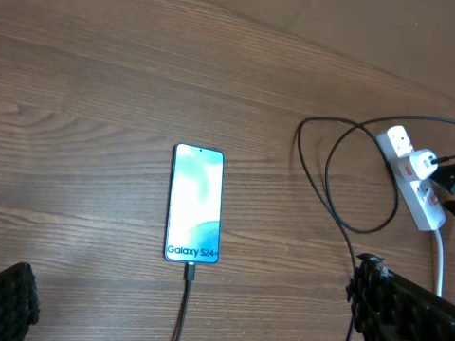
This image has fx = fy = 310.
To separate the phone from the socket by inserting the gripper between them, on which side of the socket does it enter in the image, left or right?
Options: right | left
left

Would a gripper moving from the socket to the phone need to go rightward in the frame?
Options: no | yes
no

